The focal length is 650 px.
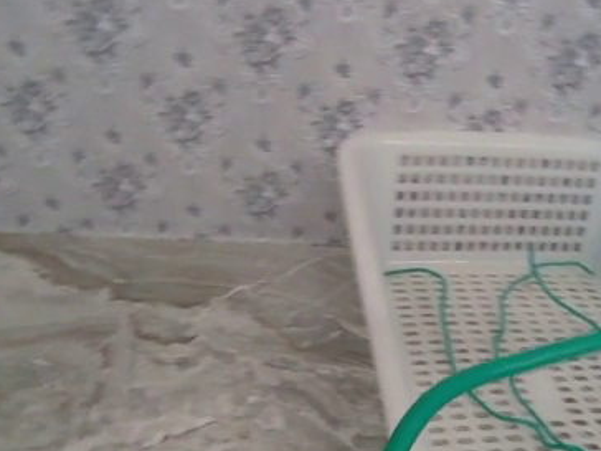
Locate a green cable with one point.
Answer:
(568,351)

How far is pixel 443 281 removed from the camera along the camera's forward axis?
1.651ft

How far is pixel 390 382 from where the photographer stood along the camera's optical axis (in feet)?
0.933

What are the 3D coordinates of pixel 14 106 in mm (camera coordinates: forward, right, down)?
(513, -213, -88)

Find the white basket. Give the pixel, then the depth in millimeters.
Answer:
[482,151], 495 millimeters

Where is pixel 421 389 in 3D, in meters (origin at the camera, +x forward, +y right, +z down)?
(0.411, 0.079, 0.107)

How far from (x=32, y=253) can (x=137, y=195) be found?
3.67 inches

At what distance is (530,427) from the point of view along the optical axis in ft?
1.266

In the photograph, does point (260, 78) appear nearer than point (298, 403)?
No

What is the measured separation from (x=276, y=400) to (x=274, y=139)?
21.2 centimetres

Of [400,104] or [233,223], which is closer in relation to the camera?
[400,104]

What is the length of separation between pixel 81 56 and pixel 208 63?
0.090 m

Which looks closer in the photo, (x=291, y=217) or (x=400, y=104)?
(x=400, y=104)

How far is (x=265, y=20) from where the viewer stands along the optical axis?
474 mm

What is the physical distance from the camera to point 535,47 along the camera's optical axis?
0.479 m

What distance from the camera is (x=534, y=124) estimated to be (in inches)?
20.22

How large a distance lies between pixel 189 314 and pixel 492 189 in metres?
0.253

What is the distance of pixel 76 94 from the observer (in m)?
0.507

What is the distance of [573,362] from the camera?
433 millimetres
